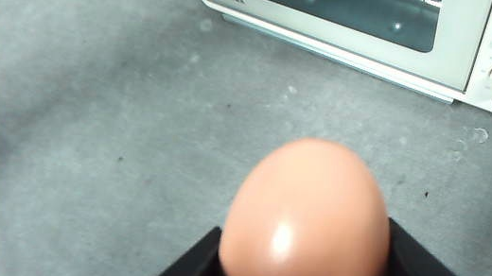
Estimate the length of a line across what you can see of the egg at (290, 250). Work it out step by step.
Real span ≈ 3.9 cm
Edge pixels: (219, 250), (388, 250)
Span in pixels = 388 - 219 = 169 px
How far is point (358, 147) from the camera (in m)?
0.401
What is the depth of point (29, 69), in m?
0.515
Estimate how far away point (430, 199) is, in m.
0.368
